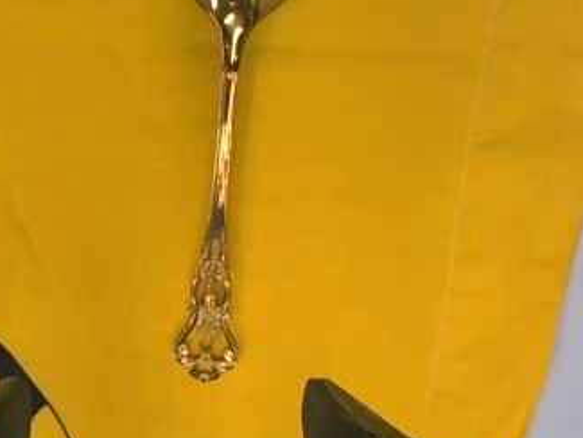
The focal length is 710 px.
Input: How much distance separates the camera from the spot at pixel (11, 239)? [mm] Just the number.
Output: 255
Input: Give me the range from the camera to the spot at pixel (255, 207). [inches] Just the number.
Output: 10.1
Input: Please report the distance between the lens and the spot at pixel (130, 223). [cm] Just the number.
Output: 25.5
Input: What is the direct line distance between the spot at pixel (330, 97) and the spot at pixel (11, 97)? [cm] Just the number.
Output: 10.9
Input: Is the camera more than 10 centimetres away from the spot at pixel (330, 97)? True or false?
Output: true
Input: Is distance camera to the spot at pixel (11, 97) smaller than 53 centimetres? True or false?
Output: true
